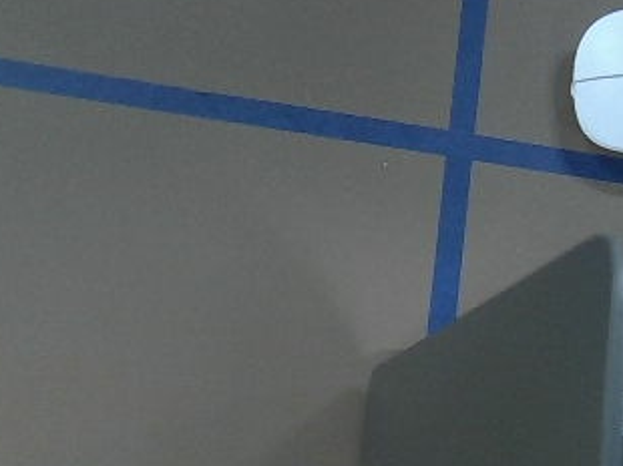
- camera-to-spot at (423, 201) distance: 13.4 in
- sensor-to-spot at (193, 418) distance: 12.6 in
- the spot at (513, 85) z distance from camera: 13.8 in
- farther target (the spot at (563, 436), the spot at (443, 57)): The spot at (443, 57)
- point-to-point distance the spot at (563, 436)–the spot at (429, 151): 8.1 in
